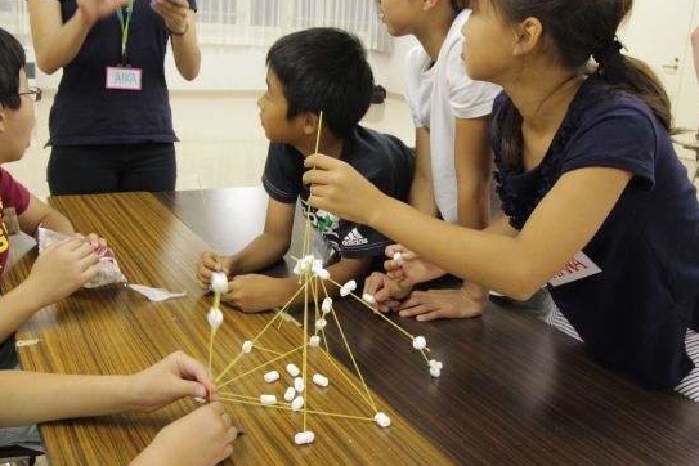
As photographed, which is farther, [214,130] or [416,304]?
[214,130]

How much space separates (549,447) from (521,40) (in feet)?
2.34

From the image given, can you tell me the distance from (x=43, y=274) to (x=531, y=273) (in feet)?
3.12

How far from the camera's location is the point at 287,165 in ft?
6.11

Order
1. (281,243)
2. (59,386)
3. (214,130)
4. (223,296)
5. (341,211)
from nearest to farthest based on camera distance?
(59,386), (341,211), (223,296), (281,243), (214,130)

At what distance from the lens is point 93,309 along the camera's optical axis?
56.1 inches

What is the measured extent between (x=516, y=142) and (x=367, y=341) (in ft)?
1.72

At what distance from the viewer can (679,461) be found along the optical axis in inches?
41.7

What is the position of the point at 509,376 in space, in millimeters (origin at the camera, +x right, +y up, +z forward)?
(294, -264, 1279)

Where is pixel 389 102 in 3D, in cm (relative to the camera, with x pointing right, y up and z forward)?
(74, 243, 1264)

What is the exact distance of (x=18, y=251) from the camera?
176 cm

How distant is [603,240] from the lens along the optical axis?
132 cm

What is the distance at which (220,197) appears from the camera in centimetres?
236

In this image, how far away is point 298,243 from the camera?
201cm

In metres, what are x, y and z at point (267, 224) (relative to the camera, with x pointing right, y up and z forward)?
(-0.22, 0.02, 1.83)

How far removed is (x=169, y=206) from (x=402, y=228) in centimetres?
117

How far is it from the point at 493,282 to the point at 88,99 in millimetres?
1709

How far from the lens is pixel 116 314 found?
141cm

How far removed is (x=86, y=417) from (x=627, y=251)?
1.00 m

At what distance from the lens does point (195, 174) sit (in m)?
6.19

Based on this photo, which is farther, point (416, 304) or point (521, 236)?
point (416, 304)

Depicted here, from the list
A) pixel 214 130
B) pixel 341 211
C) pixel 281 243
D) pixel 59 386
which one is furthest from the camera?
pixel 214 130
